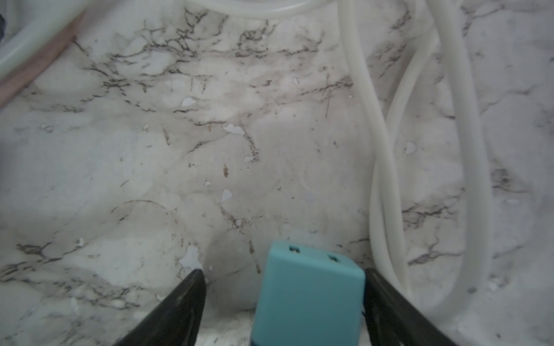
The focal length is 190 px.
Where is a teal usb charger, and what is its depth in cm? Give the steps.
Location: (310, 300)
Edges: (260, 292), (362, 309)
Span in the image = √((362 − 260)² + (309 − 292)²) = 103 px
Actual span ≈ 3.9 cm
Distance from the camera = focal length × actual span ÷ span in the image = 190 × 3.9 ÷ 103 = 7.2 cm
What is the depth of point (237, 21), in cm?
11.2
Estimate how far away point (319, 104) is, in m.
0.107
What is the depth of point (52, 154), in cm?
10.3
